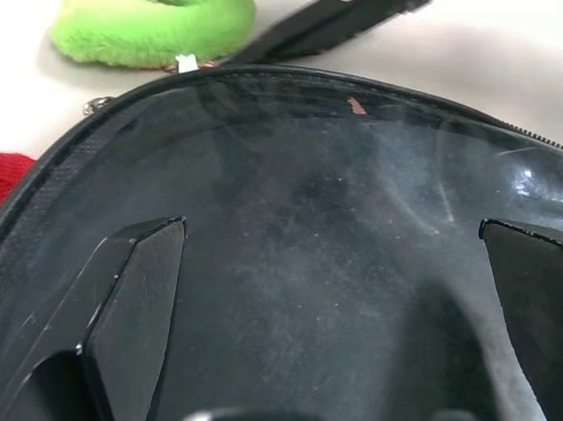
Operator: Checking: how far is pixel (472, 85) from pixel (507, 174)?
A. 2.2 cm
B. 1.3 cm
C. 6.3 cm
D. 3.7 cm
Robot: C.
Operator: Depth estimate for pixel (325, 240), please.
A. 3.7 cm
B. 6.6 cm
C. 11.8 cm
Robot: C.
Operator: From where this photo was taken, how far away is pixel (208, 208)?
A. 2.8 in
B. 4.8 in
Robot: B.
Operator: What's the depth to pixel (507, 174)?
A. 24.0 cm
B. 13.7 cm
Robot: B.
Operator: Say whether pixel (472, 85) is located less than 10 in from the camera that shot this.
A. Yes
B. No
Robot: A.
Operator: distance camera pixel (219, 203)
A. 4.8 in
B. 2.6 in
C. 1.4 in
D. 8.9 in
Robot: A.
